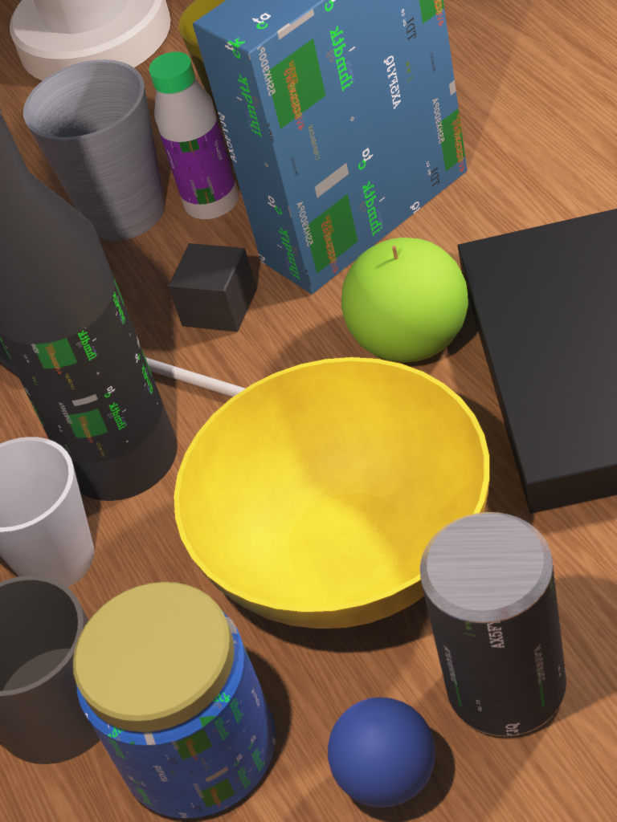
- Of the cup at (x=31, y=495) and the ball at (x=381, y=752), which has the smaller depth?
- The ball.
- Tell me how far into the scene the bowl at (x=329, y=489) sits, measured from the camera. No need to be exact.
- 38 inches.
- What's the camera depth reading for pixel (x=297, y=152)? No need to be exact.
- 40 inches.
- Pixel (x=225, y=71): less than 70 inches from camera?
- Yes.
